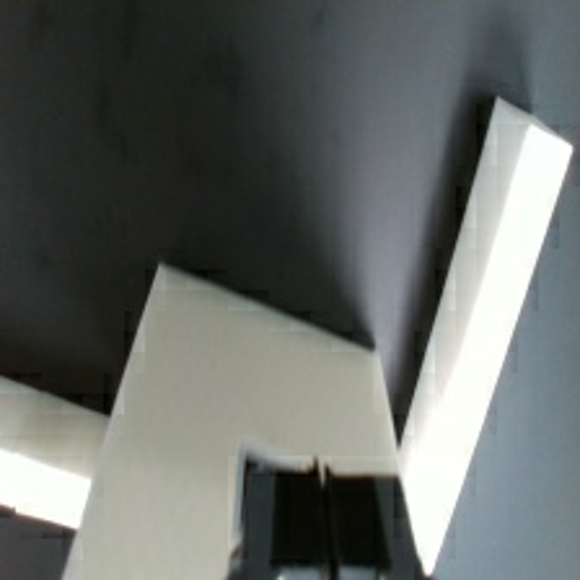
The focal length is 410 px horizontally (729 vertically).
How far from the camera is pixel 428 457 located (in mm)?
213

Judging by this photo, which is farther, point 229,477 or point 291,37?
point 291,37

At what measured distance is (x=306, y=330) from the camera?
21.6 centimetres

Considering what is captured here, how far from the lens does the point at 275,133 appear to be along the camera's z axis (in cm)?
19.6

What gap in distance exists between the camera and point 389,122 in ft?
0.644

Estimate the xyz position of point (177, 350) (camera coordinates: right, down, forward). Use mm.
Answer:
(-51, 16, 178)

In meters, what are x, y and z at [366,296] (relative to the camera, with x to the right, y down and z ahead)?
(0.039, 0.003, 0.218)

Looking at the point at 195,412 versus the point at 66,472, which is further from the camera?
the point at 66,472

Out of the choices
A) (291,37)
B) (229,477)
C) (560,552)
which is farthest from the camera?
(560,552)

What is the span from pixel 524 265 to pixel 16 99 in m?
0.235

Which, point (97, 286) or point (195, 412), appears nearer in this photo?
point (195, 412)

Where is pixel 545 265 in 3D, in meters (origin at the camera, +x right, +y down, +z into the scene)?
(0.133, -0.006, 0.218)

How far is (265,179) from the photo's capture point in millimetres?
201

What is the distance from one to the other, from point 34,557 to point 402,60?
27.0cm

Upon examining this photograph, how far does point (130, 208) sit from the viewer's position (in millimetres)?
203

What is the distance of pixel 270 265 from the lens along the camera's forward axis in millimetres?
212

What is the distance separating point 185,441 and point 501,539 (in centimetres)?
21.7

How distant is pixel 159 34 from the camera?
18.3 centimetres

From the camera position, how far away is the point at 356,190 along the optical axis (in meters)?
0.204

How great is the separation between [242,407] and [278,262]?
0.186 ft

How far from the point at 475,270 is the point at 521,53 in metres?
0.060

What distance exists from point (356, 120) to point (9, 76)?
0.525 ft

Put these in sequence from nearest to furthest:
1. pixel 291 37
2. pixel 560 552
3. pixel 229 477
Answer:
1. pixel 229 477
2. pixel 291 37
3. pixel 560 552
